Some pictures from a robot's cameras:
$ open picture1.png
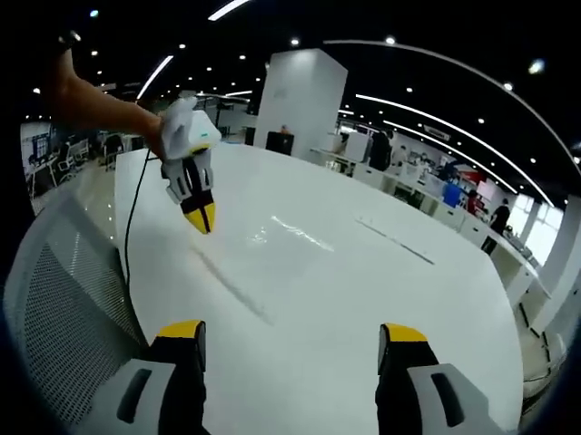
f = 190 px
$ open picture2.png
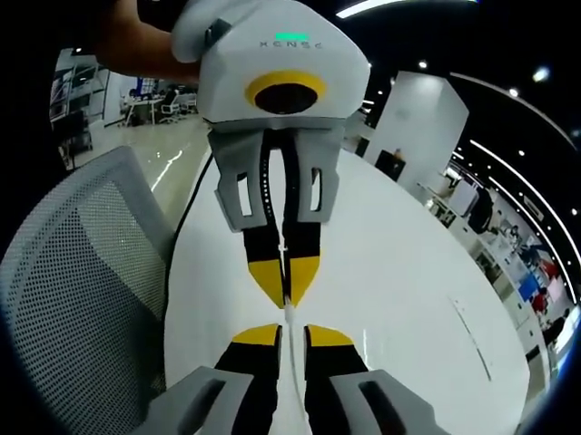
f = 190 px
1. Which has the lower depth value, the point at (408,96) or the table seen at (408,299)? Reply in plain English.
Should be the table seen at (408,299).
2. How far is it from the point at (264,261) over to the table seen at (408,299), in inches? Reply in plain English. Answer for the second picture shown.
12.6 in or so.
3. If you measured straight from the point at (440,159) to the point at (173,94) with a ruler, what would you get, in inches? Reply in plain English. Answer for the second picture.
Straight line: 235.8 in.
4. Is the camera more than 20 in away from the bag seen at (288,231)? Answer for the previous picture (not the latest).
No
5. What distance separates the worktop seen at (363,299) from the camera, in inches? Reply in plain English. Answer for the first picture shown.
It's 11.3 in away.
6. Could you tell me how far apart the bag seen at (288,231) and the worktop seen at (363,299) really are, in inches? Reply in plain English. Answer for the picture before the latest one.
I'd say 8.6 in.
